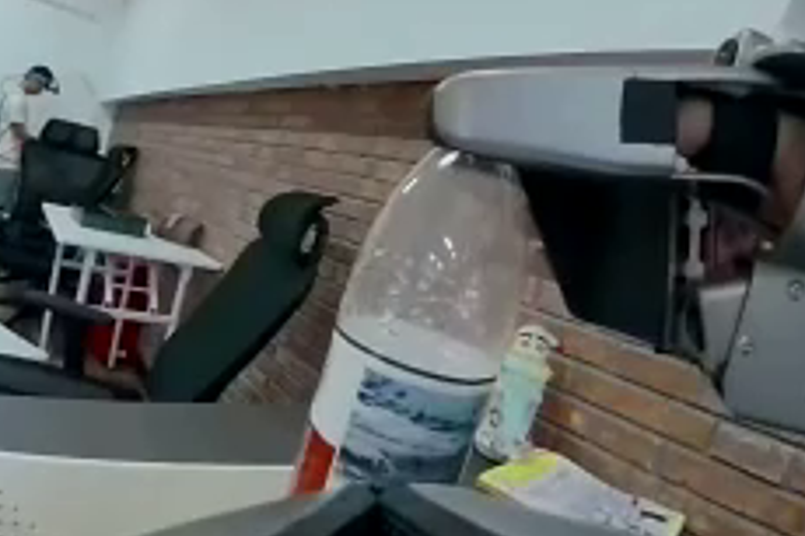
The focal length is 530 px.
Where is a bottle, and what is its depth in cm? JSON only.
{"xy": [414, 334], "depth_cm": 17.1}
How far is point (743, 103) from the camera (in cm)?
13.7
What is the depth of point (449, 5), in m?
1.072
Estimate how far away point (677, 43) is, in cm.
68.1
